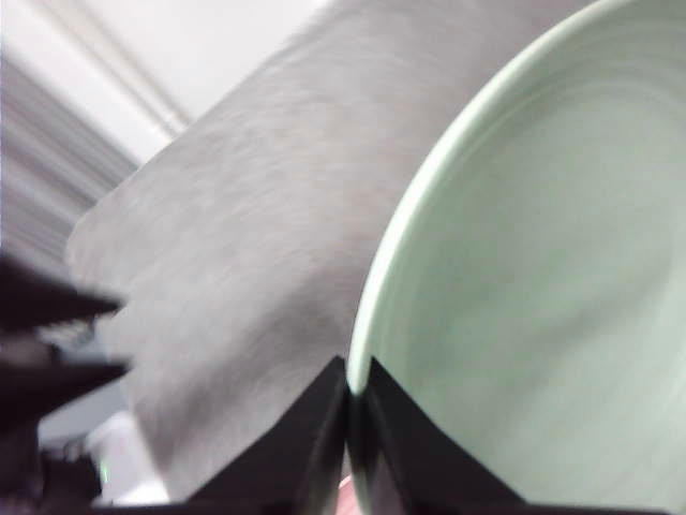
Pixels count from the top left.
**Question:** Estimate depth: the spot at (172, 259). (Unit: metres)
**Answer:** 0.604 metres

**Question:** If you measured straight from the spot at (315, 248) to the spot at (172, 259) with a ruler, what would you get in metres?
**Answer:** 0.198 metres

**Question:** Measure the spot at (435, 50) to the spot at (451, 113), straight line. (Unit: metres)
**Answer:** 0.108 metres

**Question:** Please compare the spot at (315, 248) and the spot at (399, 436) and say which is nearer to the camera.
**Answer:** The spot at (399, 436)

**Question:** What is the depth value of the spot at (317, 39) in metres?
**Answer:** 0.701 metres

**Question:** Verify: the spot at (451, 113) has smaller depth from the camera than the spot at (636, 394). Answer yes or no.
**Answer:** No

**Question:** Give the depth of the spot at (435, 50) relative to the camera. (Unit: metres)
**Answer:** 0.603 metres

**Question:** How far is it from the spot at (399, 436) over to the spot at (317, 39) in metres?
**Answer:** 0.710 metres

